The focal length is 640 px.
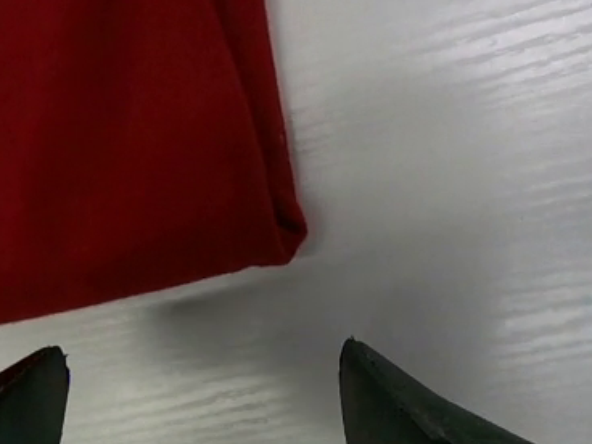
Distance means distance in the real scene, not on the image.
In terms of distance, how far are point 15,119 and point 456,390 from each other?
12.8 centimetres

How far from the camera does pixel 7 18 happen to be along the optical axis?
152mm

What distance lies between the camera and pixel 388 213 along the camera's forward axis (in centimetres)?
15.4

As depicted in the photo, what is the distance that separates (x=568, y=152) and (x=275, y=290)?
0.239 feet

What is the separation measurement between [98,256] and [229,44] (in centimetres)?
6.1

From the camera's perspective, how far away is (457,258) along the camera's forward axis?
6.01 inches

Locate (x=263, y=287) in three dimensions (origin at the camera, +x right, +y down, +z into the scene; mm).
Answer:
(-9, 17, 161)

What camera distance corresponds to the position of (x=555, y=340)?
0.152m

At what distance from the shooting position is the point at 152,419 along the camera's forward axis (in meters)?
0.172

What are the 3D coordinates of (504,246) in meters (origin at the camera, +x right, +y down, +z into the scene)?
(0.047, 0.006, 0.151)

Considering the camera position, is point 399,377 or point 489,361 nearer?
point 399,377

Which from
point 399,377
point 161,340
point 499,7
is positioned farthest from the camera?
point 161,340

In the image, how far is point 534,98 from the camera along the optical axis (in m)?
0.145

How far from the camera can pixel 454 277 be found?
153 mm

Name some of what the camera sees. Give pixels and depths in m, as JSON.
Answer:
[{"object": "table", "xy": [510, 129], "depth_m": 0.147}]

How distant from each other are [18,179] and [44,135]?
0.044 feet

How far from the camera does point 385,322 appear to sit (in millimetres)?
157
